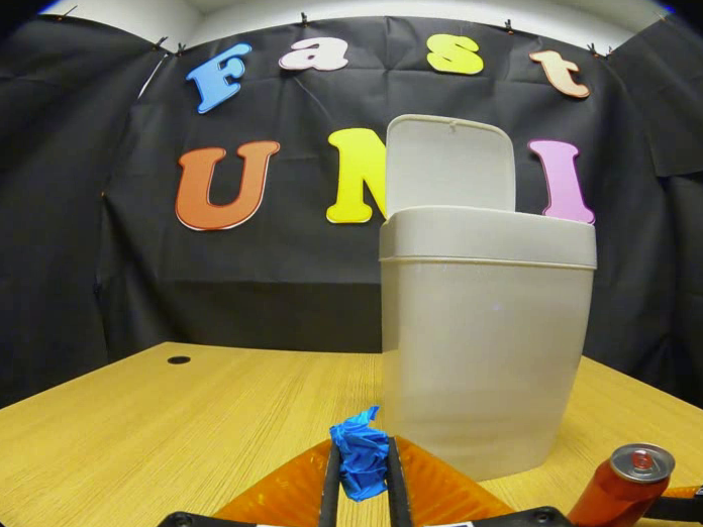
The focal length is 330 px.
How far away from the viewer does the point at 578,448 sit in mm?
244

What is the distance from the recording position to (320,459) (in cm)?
11.1

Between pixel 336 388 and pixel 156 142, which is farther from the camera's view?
pixel 156 142

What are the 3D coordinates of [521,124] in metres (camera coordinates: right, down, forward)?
(0.466, -0.468, 0.748)

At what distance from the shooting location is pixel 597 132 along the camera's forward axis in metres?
0.68

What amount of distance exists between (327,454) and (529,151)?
2.967 ft

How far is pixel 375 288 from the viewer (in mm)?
694

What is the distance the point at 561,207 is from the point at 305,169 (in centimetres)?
65.8

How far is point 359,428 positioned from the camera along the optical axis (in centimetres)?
12.9

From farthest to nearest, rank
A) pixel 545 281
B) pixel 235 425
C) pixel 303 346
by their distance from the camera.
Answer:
1. pixel 303 346
2. pixel 235 425
3. pixel 545 281

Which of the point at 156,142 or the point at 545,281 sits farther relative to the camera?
the point at 156,142

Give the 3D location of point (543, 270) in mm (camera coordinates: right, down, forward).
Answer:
(141, 1, 208)

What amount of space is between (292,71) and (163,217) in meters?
0.61

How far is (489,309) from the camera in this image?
0.694 ft

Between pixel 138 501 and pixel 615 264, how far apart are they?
1062 millimetres

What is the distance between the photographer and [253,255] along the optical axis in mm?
732

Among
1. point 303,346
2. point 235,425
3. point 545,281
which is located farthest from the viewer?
point 303,346

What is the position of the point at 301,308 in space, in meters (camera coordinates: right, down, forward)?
(-0.112, 0.112, 0.704)

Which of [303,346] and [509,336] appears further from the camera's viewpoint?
[303,346]

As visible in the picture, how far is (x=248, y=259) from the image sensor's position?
0.73 m

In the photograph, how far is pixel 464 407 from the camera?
8.64 inches

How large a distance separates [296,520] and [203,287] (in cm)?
75.8

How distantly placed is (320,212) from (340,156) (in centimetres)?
17.0
